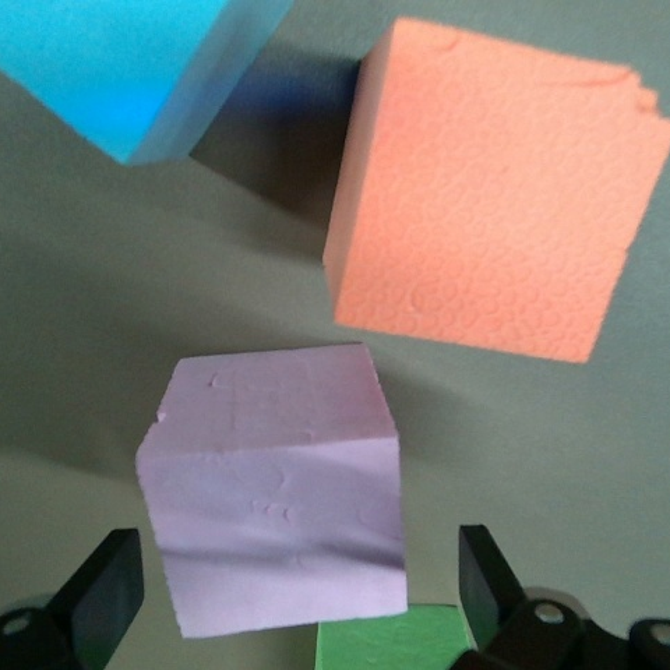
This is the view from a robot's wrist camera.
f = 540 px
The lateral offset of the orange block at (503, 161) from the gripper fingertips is 43 mm right.
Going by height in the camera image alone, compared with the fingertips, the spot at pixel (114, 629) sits lower.
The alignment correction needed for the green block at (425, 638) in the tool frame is 46 mm right and 65 mm down.
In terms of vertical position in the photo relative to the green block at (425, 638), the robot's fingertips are further up.
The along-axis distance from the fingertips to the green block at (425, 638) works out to 41 mm.
